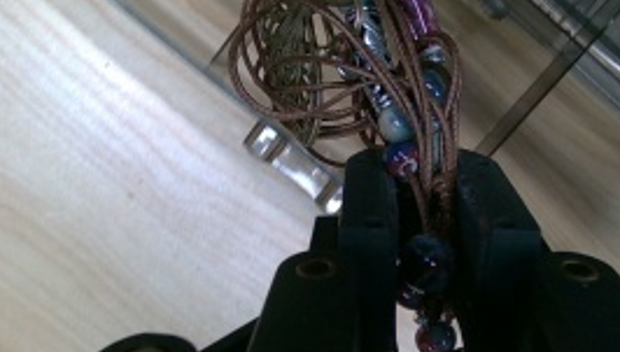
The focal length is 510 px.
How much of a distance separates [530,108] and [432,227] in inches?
4.15

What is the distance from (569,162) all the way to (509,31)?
53mm

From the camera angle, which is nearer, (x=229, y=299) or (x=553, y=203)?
(x=553, y=203)

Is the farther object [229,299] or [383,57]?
[229,299]

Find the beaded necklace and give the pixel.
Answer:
(374, 45)

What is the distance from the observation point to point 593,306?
0.060 meters

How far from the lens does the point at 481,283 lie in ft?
0.247

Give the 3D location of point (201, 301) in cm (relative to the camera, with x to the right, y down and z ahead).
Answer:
(-4.0, 4.8, 20.0)

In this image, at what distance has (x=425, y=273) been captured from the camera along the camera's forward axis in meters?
0.086

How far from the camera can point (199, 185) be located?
193 mm

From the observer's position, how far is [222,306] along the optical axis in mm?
199

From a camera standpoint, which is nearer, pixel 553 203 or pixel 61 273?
pixel 553 203

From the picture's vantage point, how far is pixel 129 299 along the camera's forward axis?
203mm

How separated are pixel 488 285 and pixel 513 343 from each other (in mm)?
11

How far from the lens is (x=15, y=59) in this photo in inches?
7.67

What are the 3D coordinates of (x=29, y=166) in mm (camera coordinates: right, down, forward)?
(-102, -3, 200)

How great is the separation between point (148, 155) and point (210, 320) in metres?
0.067

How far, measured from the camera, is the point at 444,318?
9.0 cm
